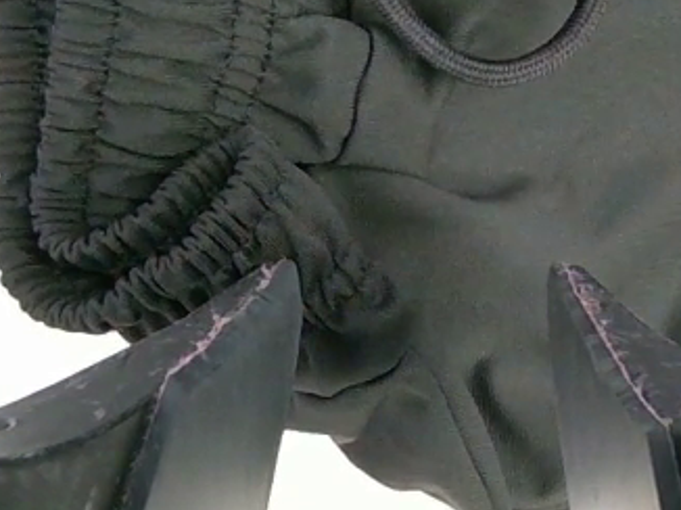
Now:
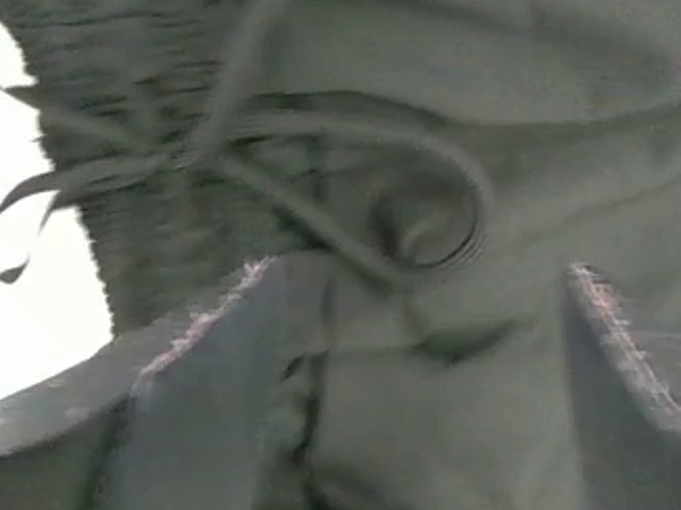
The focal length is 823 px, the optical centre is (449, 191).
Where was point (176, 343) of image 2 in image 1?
on the gripper
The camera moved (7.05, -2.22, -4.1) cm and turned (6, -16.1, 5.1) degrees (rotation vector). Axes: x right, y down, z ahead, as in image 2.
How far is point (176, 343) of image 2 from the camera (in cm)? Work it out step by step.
Match in image 1: it moves with the camera, so can't triangulate
Depth by eye ≈ 10.2 cm
